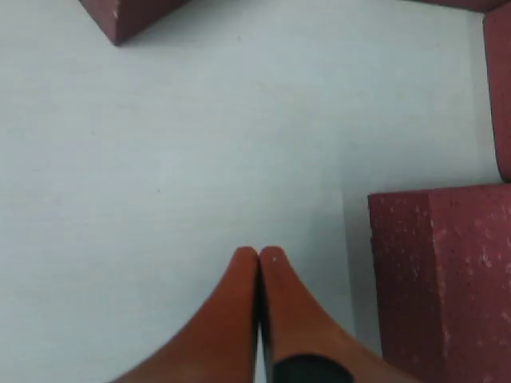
Compute the distance from the fingertips to the brick located at column 442, row 239. Roughly is fine.

0.12 m

